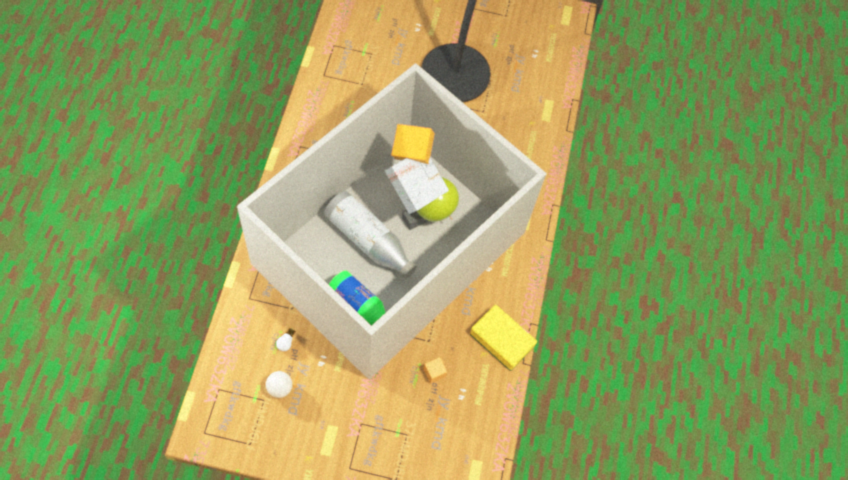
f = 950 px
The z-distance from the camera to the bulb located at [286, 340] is 1.60 metres.
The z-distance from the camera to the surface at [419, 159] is 1.58 metres.
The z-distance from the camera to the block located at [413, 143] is 1.58 metres.
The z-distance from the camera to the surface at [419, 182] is 1.60 metres.
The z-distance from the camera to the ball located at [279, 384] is 1.55 metres.
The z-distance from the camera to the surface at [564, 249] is 2.41 metres.
